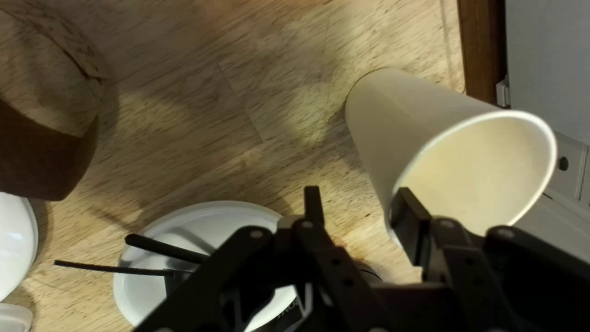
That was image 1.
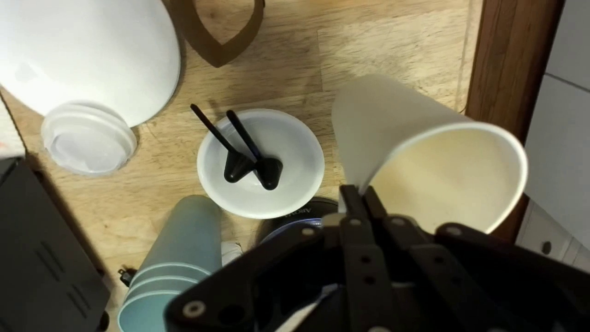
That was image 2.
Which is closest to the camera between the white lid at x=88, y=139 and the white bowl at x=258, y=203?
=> white lid
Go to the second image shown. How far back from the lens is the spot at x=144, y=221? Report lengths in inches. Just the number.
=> 17.6
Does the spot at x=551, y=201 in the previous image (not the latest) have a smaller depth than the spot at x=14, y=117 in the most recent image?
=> No.
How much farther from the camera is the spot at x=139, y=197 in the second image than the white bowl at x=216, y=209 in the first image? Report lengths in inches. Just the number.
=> 8.0
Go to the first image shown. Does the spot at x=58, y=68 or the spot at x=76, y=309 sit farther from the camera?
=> spot at x=76, y=309
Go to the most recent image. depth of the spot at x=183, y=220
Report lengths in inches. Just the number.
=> 14.9
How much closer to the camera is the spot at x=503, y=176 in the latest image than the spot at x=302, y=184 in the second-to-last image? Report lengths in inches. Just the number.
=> 3.8
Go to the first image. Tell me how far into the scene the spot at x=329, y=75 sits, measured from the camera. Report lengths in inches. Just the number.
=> 9.4
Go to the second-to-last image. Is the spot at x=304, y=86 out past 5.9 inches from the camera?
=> Yes.
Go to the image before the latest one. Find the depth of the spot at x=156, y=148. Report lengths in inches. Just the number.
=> 9.0
